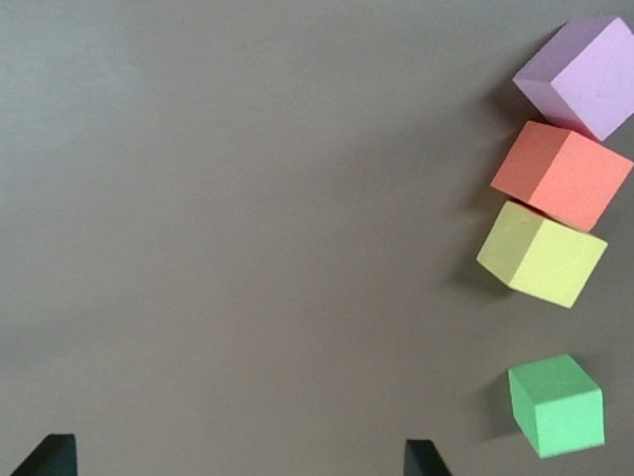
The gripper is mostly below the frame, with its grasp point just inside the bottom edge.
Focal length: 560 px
The hand-frame displacement from the fingertips to the orange block at (561, 171) is 0.220 metres right, 0.103 metres up and 0.255 metres forward.
The green block at (557, 401) is positioned to the gripper's right.
Taken left-right from the claw, the yellow foam cube is located 0.216 metres right.
The fingertips would come level with the yellow foam cube after a forward move of 0.271 metres.
The camera sees the green block at (557, 401) at a depth of 0.485 metres.
